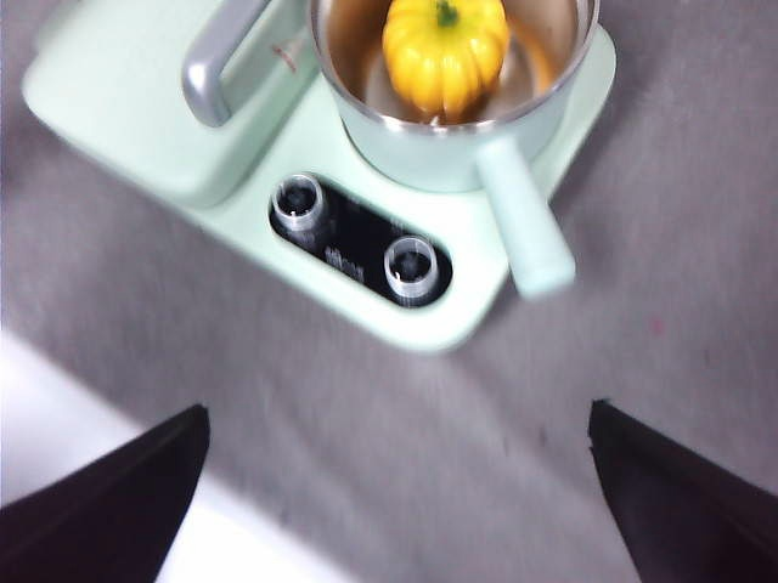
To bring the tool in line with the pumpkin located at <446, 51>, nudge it right.
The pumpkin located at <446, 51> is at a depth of 0.329 m.
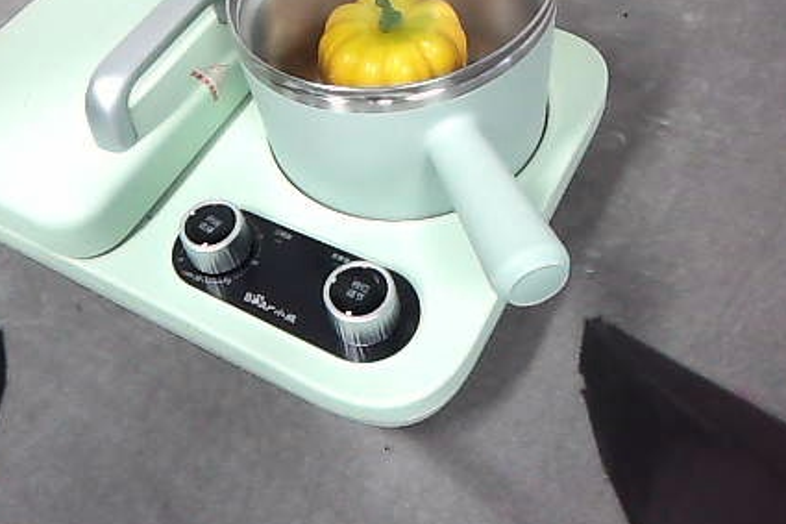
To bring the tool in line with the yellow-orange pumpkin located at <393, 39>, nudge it right.
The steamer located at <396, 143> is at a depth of 0.374 m.
